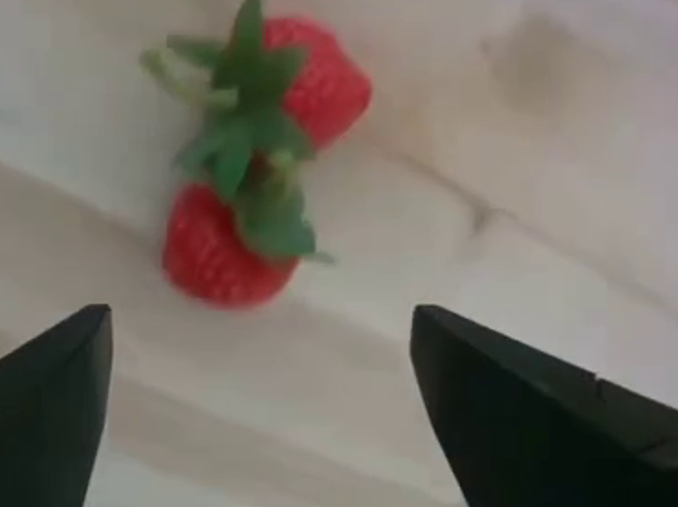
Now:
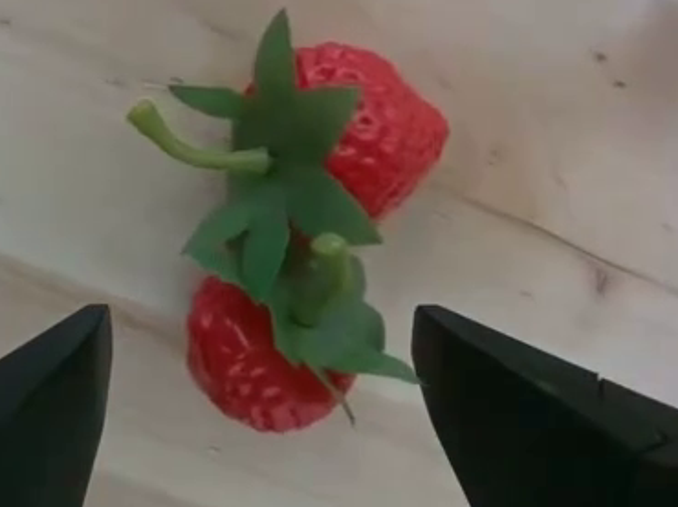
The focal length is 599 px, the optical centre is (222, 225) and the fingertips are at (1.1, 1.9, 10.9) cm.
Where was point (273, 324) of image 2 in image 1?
[235, 221]
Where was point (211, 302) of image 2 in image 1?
[188, 204]
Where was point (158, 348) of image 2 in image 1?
[132, 252]
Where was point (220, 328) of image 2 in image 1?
[193, 225]
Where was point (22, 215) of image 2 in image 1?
[29, 134]
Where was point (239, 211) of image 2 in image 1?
[215, 131]
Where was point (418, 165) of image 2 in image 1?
[350, 110]
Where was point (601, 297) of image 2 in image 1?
[478, 232]
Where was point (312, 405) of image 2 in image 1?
[262, 284]
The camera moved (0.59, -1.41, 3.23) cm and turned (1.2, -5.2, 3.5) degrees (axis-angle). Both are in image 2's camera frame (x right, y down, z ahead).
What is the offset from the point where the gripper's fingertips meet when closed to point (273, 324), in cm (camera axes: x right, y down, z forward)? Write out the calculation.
Match in image 1: (235, 221)
Lens distortion: small
Corrected for the turn = (235, 221) rotated by (-1.2, 5.2, -3.5) degrees = (290, 231)
Shift in y = 231 − 324 = -93 px
Pixels from centre = 231 − 225 = 6 px
Depth = (focal length × move down − pixels from centre × move ahead) / shift = (599 × (-1.41) − 6 × 3.23) / (-93) = (-844.59 − 19.38) / (-93) = -863.97 / (-93) = 9.3 cm
Right of the camera = (x − centre x) × depth / focal length = (273 − 222) × 9.3 / 599 = 0.8 cm
Down from the camera = (y − centre y) × depth / focal length = (324 − 225) × 9.3 / 599 = 1.5 cm
Offset = (right, down, depth) − fingertips = (0.8, 1.5, 9.3) − (1.1, 1.9, 10.9) = (-0.3, -0.4, -1.6) cm
Between the fingers? yes
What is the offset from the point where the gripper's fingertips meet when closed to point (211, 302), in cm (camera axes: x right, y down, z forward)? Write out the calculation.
Match in image 1: (188, 204)
Lens distortion: small
Corrected for the turn = (188, 204) rotated by (-1.2, 5.2, -3.5) degrees = (242, 217)
Shift in y = 217 − 302 = -85 px
Pixels from centre = 217 − 225 = -8 px
Depth = (focal length × move down − pixels from centre × move ahead) / shift = (599 × (-1.41) − (-8) × 3.23) / (-85) = (-844.59 − (-25.84)) / (-85) = -818.75 / (-85) = 9.6 cm
Right of the camera = (x − centre x) × depth / focal length = (211 − 222) × 9.6 / 599 = -0.2 cm
Down from the camera = (y − centre y) × depth / focal length = (302 − 225) × 9.6 / 599 = 1.2 cm
Offset = (right, down, depth) − fingertips = (-0.2, 1.2, 9.6) − (1.1, 1.9, 10.9) = (-1.3, -0.7, -1.3) cm
Between the fingers? maybe
